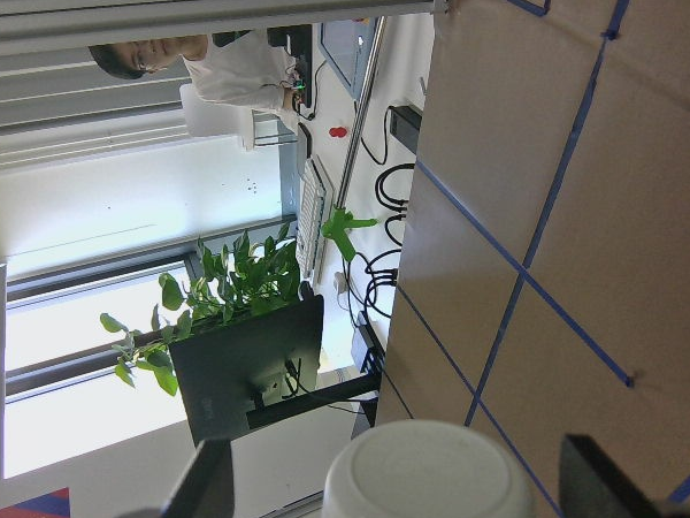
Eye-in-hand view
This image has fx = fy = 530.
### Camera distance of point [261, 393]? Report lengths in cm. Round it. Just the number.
123

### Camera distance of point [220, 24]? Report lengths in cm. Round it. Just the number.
49

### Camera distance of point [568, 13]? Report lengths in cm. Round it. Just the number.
44

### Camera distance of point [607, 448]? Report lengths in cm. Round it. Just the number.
53

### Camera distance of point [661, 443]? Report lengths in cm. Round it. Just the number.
46

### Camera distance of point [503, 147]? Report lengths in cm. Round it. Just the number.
56

